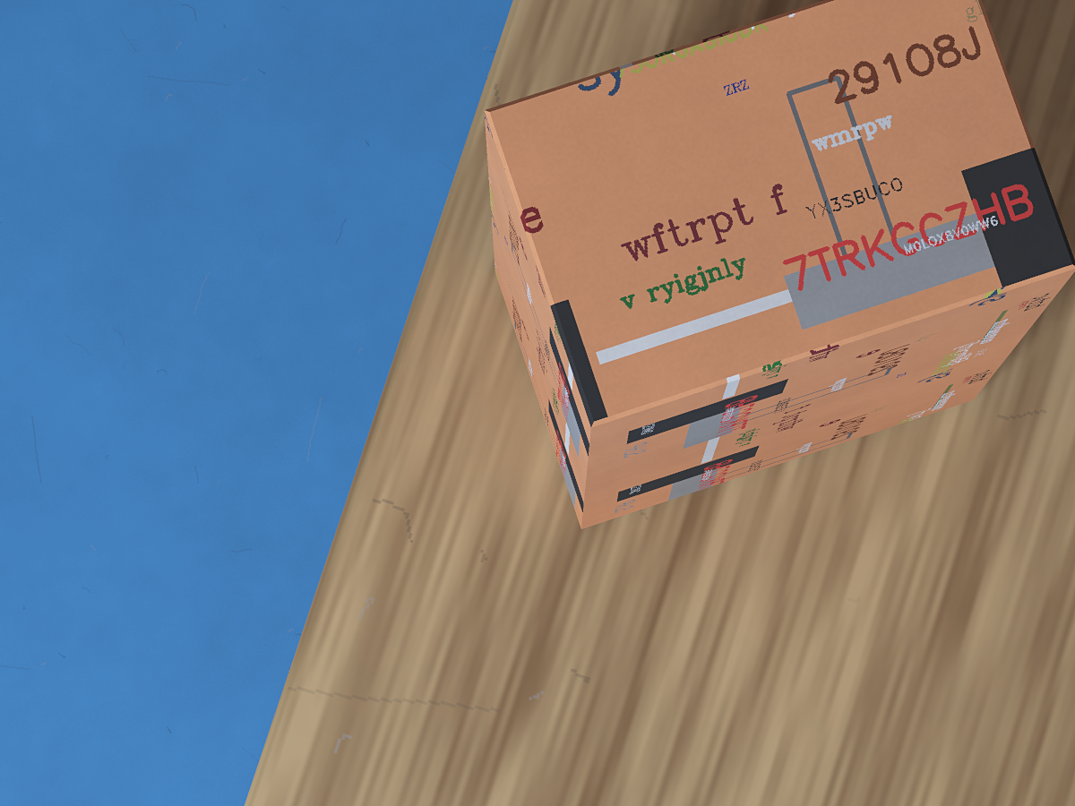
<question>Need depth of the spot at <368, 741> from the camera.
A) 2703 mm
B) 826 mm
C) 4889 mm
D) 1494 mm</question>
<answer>B)</answer>
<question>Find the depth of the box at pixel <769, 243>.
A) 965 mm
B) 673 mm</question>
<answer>B)</answer>
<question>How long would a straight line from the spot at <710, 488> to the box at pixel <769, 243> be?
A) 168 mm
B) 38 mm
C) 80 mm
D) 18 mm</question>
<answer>A)</answer>
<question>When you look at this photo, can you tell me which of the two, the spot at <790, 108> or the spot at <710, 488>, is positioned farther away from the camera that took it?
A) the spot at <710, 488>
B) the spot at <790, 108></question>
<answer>A)</answer>
